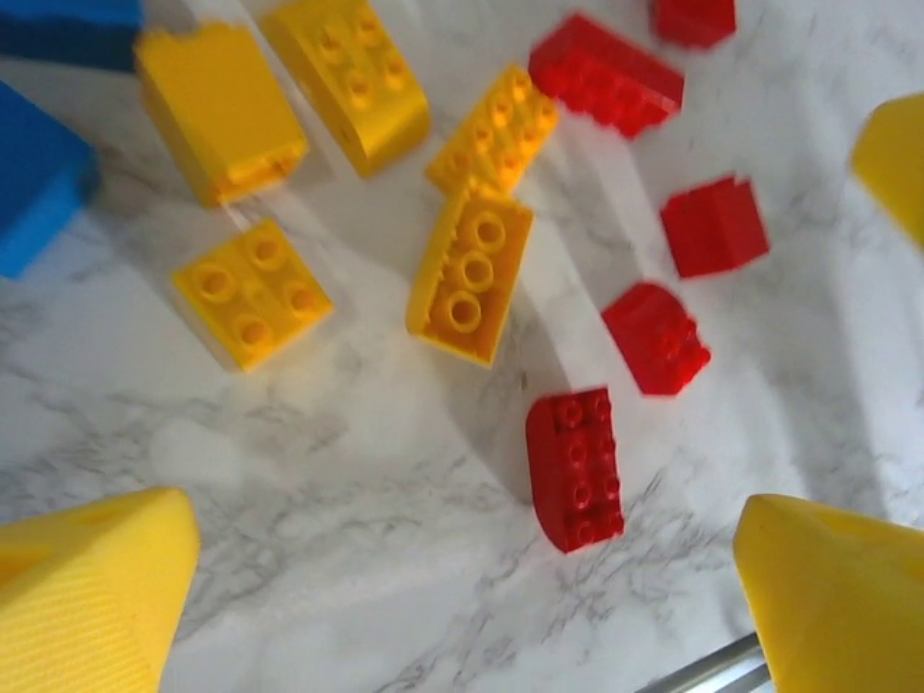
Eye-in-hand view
If you removed whichever of the yellow lego at [217, 104] or the low red lego at [653, 331] is further left in the image, which would remain?
the low red lego
Where, right or left, would the yellow lego at [217, 104] be in a left-right mirrored copy of the picture?
right
Is less or more of the low red lego at [653, 331] found on the photo's right half than on its left half?
more
